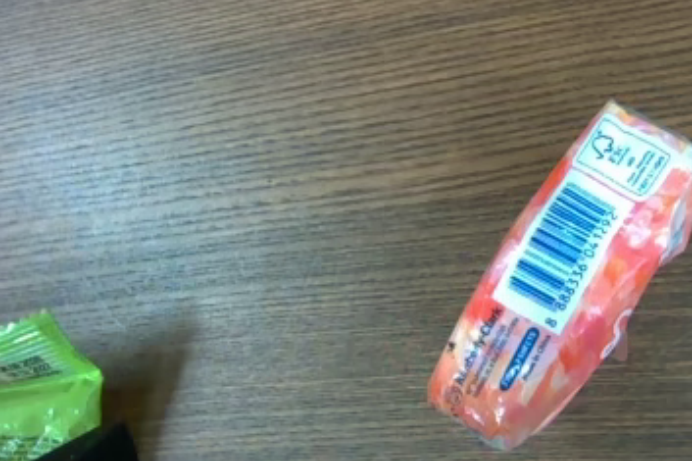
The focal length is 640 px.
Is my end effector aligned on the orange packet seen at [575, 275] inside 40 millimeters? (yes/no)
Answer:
Yes.
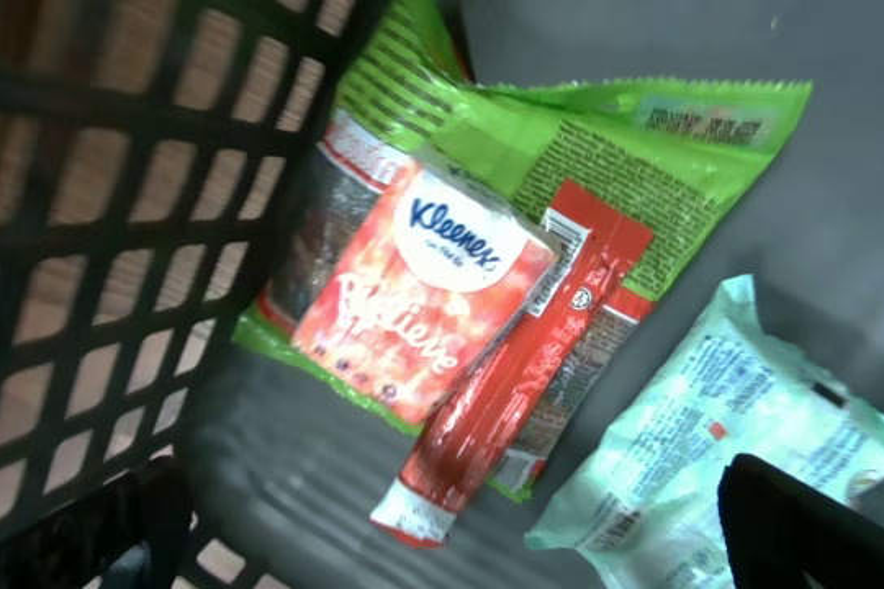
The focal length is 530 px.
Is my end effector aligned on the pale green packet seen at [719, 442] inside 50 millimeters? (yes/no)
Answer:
No.
